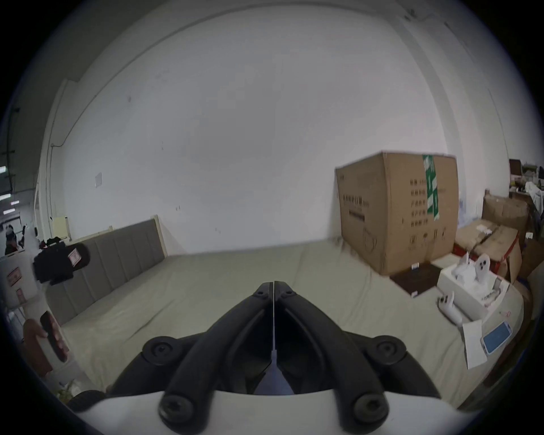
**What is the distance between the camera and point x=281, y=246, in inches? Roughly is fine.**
45 inches.

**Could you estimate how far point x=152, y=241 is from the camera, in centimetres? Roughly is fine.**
109 centimetres.

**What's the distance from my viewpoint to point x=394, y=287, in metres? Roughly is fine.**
0.45 metres.

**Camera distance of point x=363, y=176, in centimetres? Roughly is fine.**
66 centimetres.

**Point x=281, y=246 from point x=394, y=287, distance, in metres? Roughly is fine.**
0.79 metres.

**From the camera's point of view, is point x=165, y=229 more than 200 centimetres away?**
No.

